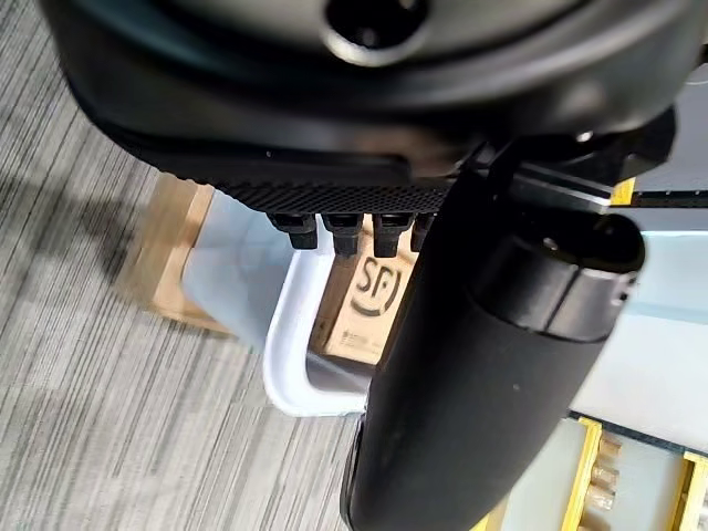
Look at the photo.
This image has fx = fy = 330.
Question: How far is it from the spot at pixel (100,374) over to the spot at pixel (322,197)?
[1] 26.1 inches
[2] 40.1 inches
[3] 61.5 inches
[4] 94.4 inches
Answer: 1

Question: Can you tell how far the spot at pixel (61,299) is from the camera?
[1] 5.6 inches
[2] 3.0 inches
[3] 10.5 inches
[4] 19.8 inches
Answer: 4

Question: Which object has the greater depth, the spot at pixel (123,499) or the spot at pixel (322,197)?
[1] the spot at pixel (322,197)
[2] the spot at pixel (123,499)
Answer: 2

